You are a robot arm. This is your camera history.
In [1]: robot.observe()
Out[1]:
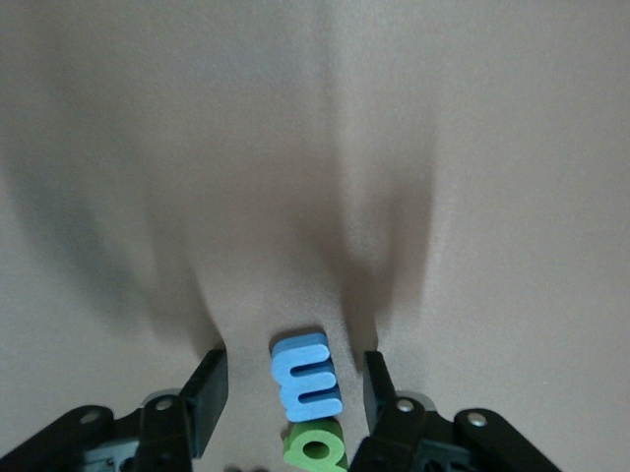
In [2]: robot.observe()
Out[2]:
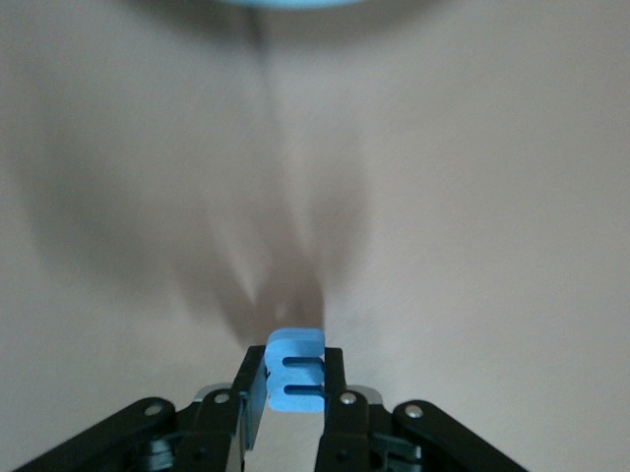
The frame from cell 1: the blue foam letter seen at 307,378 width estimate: 2 cm
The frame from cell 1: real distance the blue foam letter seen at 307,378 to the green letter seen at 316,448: 5 cm
